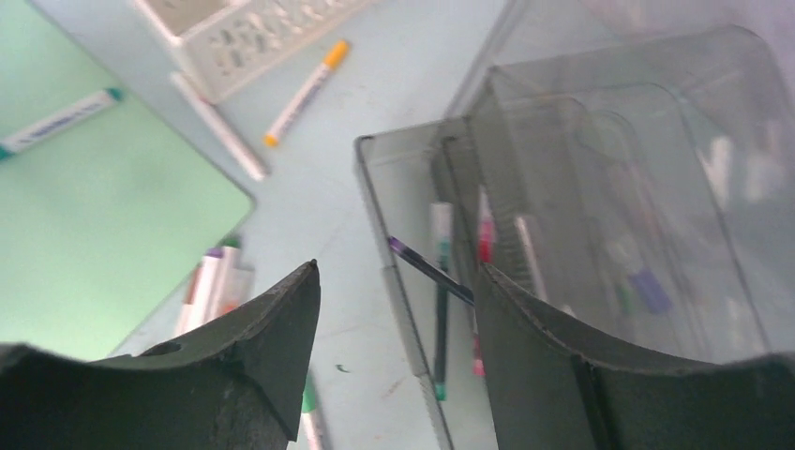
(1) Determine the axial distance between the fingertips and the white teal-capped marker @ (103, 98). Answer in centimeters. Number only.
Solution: 21.4
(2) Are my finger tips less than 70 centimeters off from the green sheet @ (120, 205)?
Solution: yes
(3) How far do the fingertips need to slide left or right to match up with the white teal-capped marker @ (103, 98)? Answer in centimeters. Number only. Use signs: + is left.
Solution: 24.8
